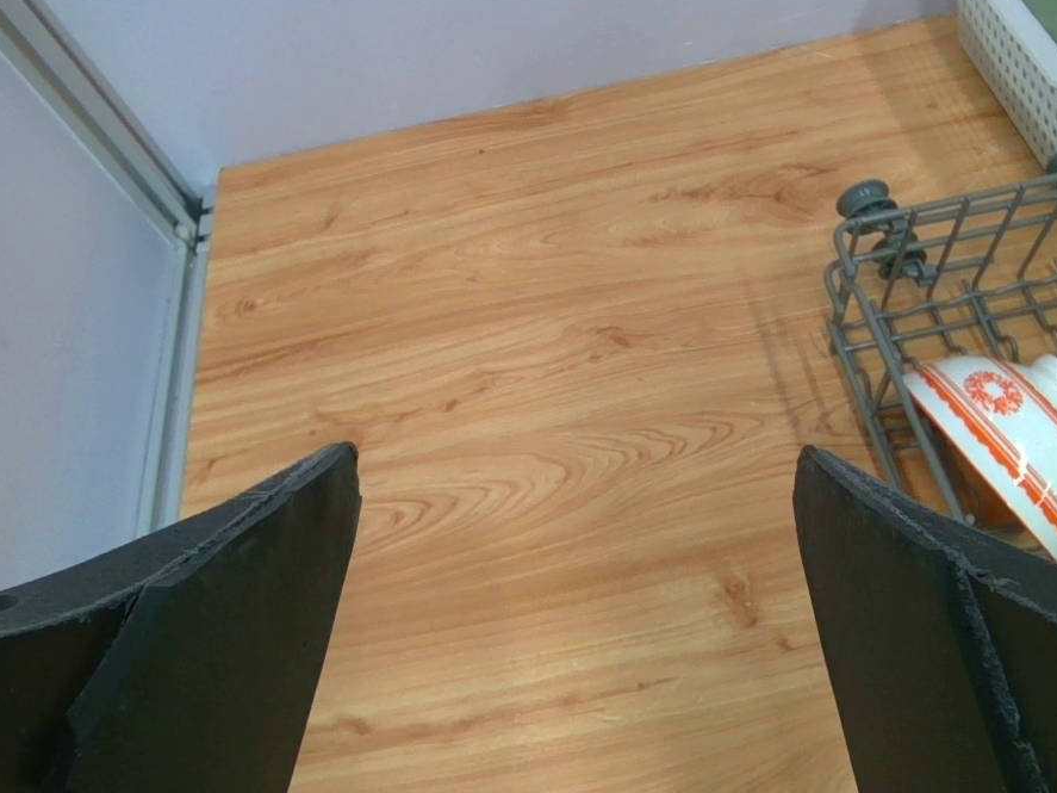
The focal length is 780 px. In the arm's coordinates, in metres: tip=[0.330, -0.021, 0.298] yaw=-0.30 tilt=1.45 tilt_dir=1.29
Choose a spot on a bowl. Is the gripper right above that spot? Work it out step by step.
Bowl: at (1014, 453)
Where the gripper would land: (660, 717)
Gap right in the image ≈ 0.157 m
Gap up in the image ≈ 0.083 m
Image right, in the arm's axes = (cos(yaw), sin(yaw)) = (cos(-0.30), sin(-0.30)) = (0.955, -0.296)
Image up, in the arm's axes = (-sin(yaw), cos(yaw)) = (0.296, 0.955)
Move = gap right × image right + gap up × image up = 0.157 × (0.955, -0.296) + 0.083 × (0.296, 0.955) = (0.175, 0.033) m
Target = tip + move = (0.330, -0.021) + (0.175, 0.033) = (0.505, 0.012) m
Length of the move = √(0.175² + 0.033²) = 0.178 m
Lined up (within 0.02 m)? 0.178 ≥ 0.02, so no
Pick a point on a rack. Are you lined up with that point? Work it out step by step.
Rack: at (916, 266)
Where the gripper would land: (660, 717)
Gap right in the image ≈ 0.168 m
Gap up in the image ≈ 0.243 m
Image right, in the arm's axes = (cos(yaw), sin(yaw)) = (cos(-0.30), sin(-0.30)) = (0.955, -0.296)
Image up, in the arm's axes = (-sin(yaw), cos(yaw)) = (0.296, 0.955)
Move = gap right × image right + gap up × image up = 0.168 × (0.955, -0.296) + 0.243 × (0.296, 0.955) = (0.232, 0.182) m
Target = tip + move = (0.330, -0.021) + (0.232, 0.182) = (0.562, 0.161) m
Length of the move = √(0.232² + 0.182²) = 0.295 m
Lined up (within 0.02 m)? 0.295 ≥ 0.02, so no
